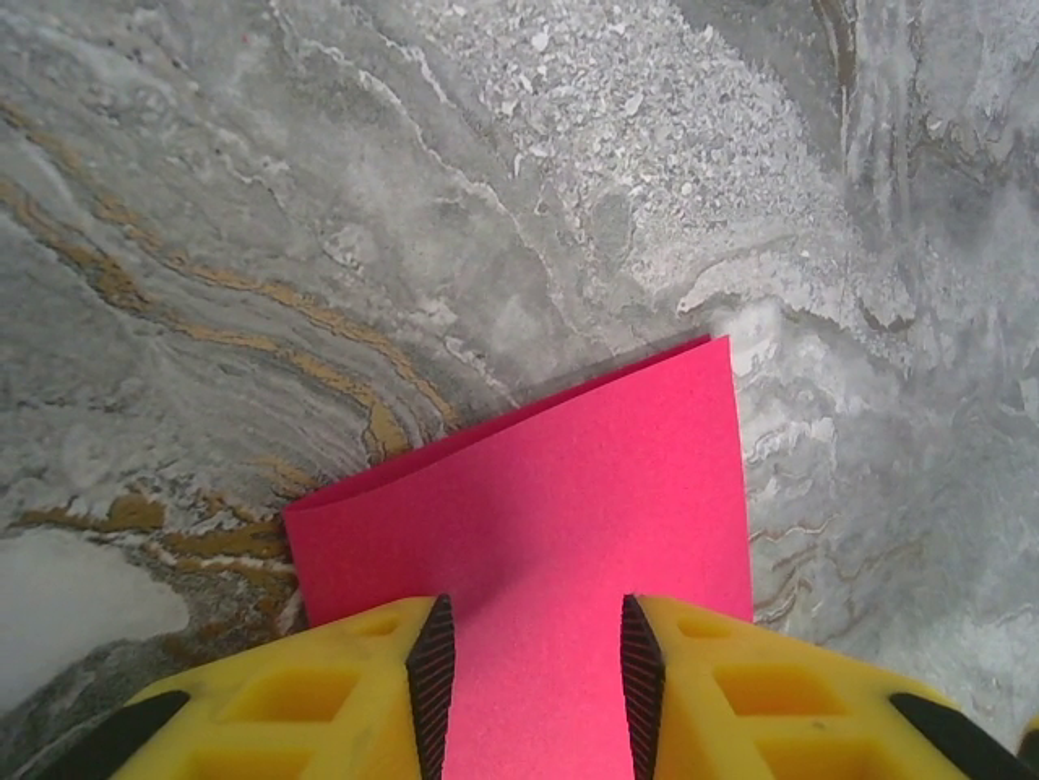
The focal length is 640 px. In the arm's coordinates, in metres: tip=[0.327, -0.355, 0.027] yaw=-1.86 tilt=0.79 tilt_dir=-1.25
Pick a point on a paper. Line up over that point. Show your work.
Paper: pixel (552, 520)
Going straight down, the gripper lands at: (491, 609)
Error right in the picture ≈ 0.013 m
Error up in the picture ≈ 0.012 m
Picture right, in the arm's axes = (cos(yaw), sin(yaw)) = (cos(-1.86), sin(-1.86)) = (-0.285, -0.958)
Picture up, in the arm's axes = (-sin(yaw), cos(yaw)) = (0.958, -0.285)
Move = error right × picture right + error up × picture up = 0.013 × (-0.285, -0.958) + 0.012 × (0.958, -0.285) = (0.008, -0.016) m
Target = tip + move = (0.327, -0.355) + (0.008, -0.016) = (0.335, -0.371) m
Length of the move = √(0.008² + (-0.016)²) = 0.018 m
Lined up before moving (within 0.02 m)? 0.018 < 0.02, so yes
